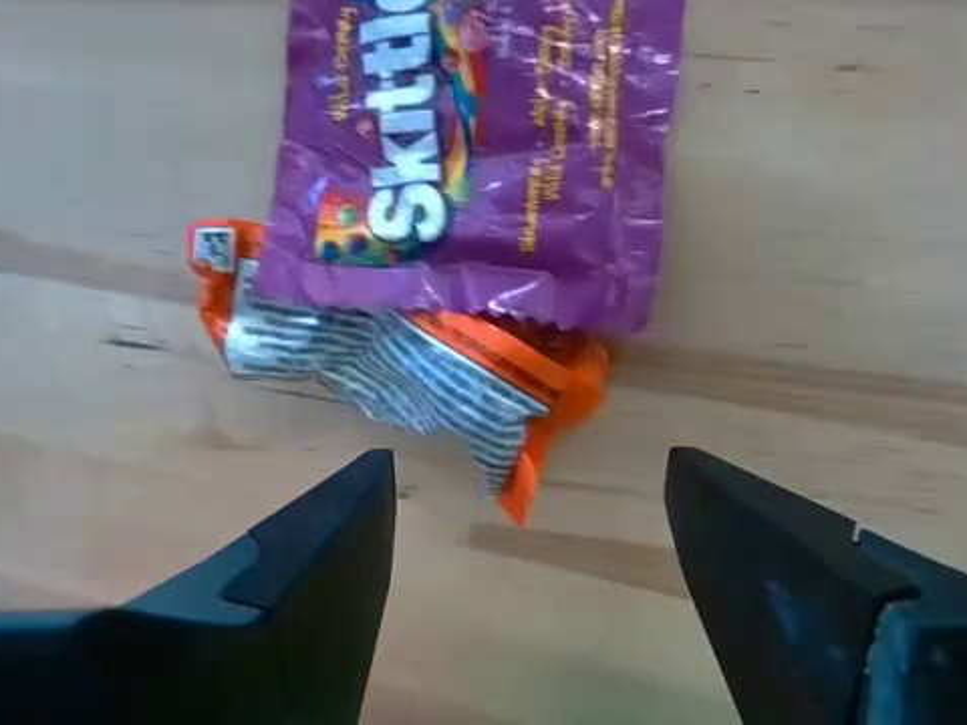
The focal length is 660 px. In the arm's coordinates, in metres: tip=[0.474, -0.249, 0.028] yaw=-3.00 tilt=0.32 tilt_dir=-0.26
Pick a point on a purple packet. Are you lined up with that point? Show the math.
Purple packet: pixel (480, 139)
Going straight down, the gripper lands at: (557, 460)
Offset right in the picture ≈ -0.016 m
Offset up in the picture ≈ 0.055 m
Picture right, in the arm's axes = (cos(yaw), sin(yaw)) = (cos(-3.00), sin(-3.00)) = (-0.990, -0.141)
Picture up, in the arm's axes = (-sin(yaw), cos(yaw)) = (0.141, -0.990)
Move = offset right × picture right + offset up × picture up = -0.016 × (-0.990, -0.141) + 0.055 × (0.141, -0.990) = (0.024, -0.052) m
New position = tip + move = (0.474, -0.249) + (0.024, -0.052) = (0.498, -0.301) m
Length of the move = √(0.024² + (-0.052)²) = 0.057 m
Lined up (within 0.02 m)? 0.057 ≥ 0.02, so no
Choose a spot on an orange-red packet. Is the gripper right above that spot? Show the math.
Orange-red packet: pixel (428, 373)
Going straight down, the gripper lands at: (557, 460)
Offset right in the picture ≈ -0.022 m
Offset up in the picture ≈ 0.015 m
Picture right, in the arm's axes = (cos(yaw), sin(yaw)) = (cos(-3.00), sin(-3.00)) = (-0.990, -0.141)
Picture up, in the arm's axes = (-sin(yaw), cos(yaw)) = (0.141, -0.990)
Move = offset right × picture right + offset up × picture up = -0.022 × (-0.990, -0.141) + 0.015 × (0.141, -0.990) = (0.024, -0.012) m
New position = tip + move = (0.474, -0.249) + (0.024, -0.012) = (0.498, -0.261) m
Length of the move = √(0.024² + (-0.012)²) = 0.027 m
Lined up (within 0.02 m)? 0.027 ≥ 0.02, so no
